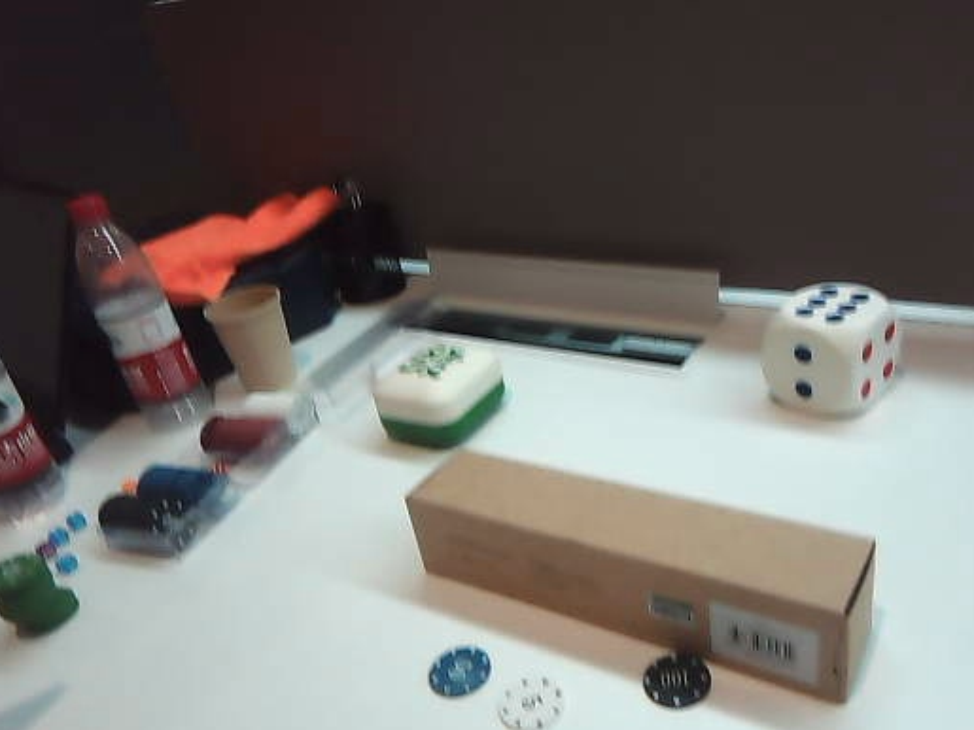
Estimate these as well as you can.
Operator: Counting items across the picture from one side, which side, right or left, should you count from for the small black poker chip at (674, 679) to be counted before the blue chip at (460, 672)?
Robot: Right
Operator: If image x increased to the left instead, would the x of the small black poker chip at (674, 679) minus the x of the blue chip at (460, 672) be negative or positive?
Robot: Negative
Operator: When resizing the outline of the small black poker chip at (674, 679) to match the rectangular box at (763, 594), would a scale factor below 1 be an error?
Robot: Yes
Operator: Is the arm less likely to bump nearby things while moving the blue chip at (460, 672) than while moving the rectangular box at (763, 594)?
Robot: Yes
